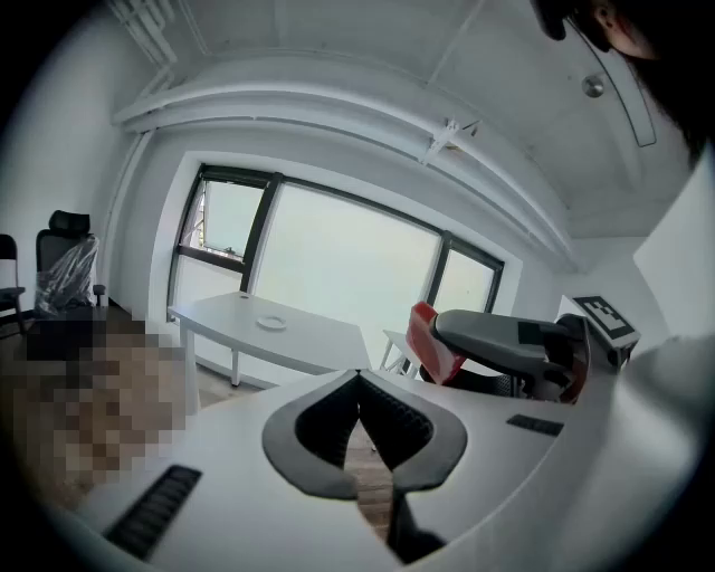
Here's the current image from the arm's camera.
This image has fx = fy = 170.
Would you say the surface at 403,284 or the surface at 244,301 is farther from the camera? Use a full sentence.
Comparing how far the surface at 403,284 and the surface at 244,301 are from the camera, the farther is the surface at 403,284.
How much distance lies between the surface at 321,255 and the surface at 403,284, point to point in feet? Use a full sentence.
The surface at 321,255 and the surface at 403,284 are 2.6 ft apart.
Measure the surface at 387,205 to the surface at 244,301, straight line. Give it in feet. Use a full sentence.
Taking depth into account, the surface at 387,205 and the surface at 244,301 are 4.3 ft apart.
Assess if the surface at 332,220 is at a larger distance from the camera than the surface at 491,278. Return a boolean.
False
What's the distance to the surface at 387,205 from the camera position in feet? Use a full sentence.
From the lens, the surface at 387,205 is about 4.5 ft away.
Judging from the image, how far is the surface at 332,220 from the surface at 491,278 in feet? Use a full sentence.
The Euclidean distance from the surface at 332,220 to the surface at 491,278 measures 6.0 ft.
What's the camera depth reading for the surface at 321,255 in feet? Use a full sentence.
Looking through the camera, the surface at 321,255 is about 4.7 ft away.
